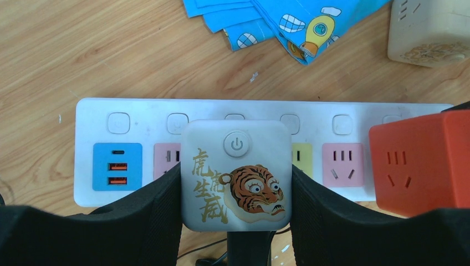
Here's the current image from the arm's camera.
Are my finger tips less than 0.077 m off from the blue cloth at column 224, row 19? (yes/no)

no

